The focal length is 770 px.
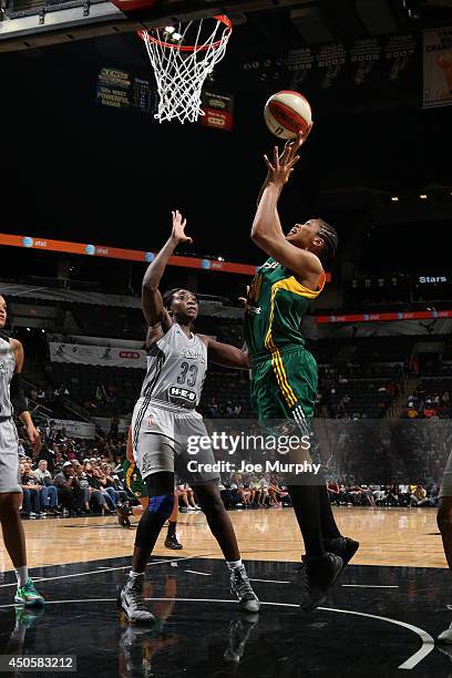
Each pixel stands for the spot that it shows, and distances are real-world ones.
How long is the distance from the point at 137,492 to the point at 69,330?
2022 centimetres

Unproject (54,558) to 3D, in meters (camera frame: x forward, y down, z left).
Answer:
(7.45, 2.12, 1.65)

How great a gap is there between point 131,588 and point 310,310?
3051 cm

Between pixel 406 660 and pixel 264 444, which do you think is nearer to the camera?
pixel 406 660

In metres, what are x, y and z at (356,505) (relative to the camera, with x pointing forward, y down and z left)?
(22.72, 4.91, -3.84)

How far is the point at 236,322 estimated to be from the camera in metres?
32.5

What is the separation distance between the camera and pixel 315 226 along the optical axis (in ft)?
14.1

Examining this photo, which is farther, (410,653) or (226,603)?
(226,603)

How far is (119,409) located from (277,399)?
23247 millimetres

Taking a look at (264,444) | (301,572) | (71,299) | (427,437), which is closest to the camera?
(264,444)

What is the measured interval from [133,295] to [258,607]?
2677 cm

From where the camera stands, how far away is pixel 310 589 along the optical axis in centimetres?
397

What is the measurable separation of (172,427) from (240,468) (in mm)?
14500

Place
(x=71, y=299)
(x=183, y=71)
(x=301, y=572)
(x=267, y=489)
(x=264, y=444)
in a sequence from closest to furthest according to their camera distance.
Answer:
(x=264, y=444)
(x=301, y=572)
(x=183, y=71)
(x=267, y=489)
(x=71, y=299)

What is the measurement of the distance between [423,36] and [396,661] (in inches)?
624

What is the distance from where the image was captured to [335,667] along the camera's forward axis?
10.5 ft

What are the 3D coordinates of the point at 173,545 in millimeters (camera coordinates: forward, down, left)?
(8641, 2315, 590)

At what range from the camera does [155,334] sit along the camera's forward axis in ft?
15.6

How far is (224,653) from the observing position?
3.43 meters

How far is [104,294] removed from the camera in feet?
99.2

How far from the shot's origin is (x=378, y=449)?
23.8m

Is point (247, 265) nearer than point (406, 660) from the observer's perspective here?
No

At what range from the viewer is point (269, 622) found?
13.8 ft
